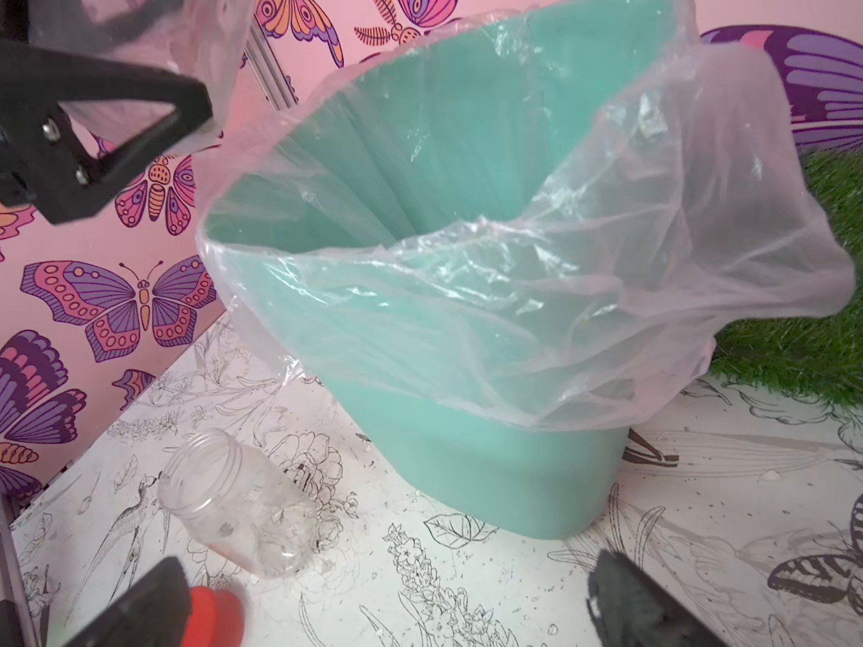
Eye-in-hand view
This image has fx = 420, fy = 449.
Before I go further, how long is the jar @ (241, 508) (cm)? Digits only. 13.4
